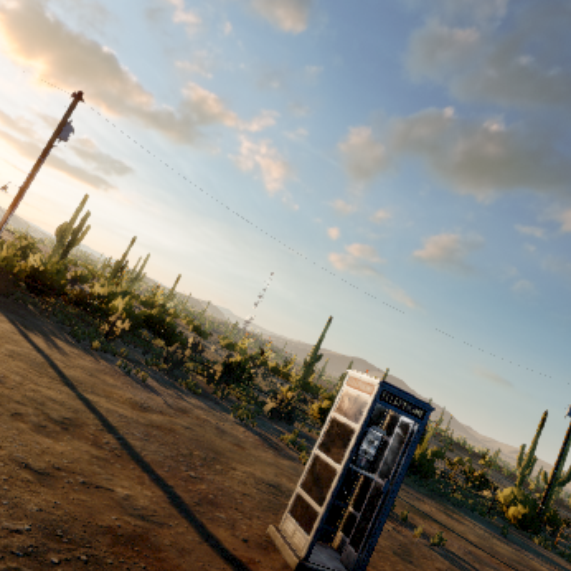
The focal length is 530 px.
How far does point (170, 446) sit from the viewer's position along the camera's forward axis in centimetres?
1021

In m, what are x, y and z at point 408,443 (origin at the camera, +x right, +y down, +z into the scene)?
(1.80, 2.30, 7.47)

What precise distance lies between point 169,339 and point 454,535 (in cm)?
2048

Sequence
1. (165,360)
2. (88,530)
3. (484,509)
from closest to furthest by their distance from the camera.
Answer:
(88,530)
(165,360)
(484,509)

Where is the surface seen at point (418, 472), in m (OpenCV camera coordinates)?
(6.64, 9.34, 25.48)

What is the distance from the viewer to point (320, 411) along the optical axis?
30092 millimetres

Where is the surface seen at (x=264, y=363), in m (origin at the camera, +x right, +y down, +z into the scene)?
(-2.73, 12.04, 79.16)

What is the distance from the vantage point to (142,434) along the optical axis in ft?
32.9

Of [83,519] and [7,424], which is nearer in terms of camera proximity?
[83,519]

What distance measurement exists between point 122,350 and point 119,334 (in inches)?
90.5

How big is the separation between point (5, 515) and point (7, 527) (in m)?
0.21

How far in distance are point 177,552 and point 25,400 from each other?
13.8ft

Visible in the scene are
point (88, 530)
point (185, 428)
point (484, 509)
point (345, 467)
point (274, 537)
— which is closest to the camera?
point (88, 530)

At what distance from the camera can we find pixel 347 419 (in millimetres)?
7508

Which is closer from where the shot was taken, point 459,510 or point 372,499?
point 372,499

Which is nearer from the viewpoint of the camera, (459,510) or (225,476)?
(225,476)

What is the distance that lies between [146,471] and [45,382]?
360 cm

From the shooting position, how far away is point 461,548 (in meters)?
13.5

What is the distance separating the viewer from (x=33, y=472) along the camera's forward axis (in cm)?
623

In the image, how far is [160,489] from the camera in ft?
24.8

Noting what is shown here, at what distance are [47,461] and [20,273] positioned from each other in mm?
17437

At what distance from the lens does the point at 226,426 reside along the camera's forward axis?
15.6 m

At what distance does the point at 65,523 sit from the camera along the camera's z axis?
536cm
